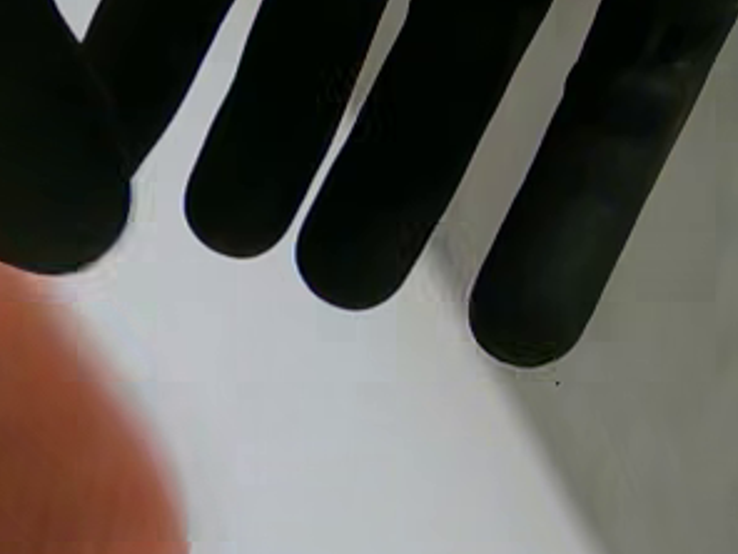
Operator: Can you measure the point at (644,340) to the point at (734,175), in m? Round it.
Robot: 0.11 metres
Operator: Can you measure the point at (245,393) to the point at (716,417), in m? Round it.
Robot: 0.39 metres
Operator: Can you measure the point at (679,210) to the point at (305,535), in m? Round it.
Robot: 0.40 metres
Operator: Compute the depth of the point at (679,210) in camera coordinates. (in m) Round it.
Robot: 0.65 metres
